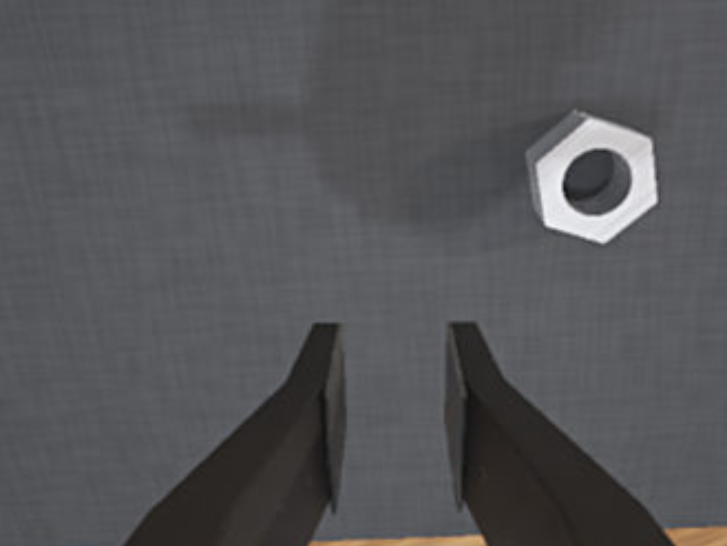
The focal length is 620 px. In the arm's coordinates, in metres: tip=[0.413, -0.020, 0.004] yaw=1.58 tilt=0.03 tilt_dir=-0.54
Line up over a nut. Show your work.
Nut: pixel (608, 202)
Where the gripper would land: (397, 236)
Gap right in the picture ~ 0.064 m
Gap up in the picture ~ 0.014 m
Picture right, in the arm's axes = (cos(yaw), sin(yaw)) = (cos(1.58), sin(1.58)) = (-0.009, 1.000)
Picture up, in the arm's axes = (-sin(yaw), cos(yaw)) = (-1.000, -0.009)
Move = gap right * picture right + gap up * picture up = 0.064 * (-0.009, 1.000) + 0.014 * (-1.000, -0.009) = (-0.015, 0.064) m
New position = tip + move = (0.413, -0.020) + (-0.015, 0.064) = (0.398, 0.044) m
Distance to move = sqrt((-0.015)**2 + 0.064**2) = 0.066 m
Lined up to begin with (within 0.02 m)? 0.066 >= 0.02, so no
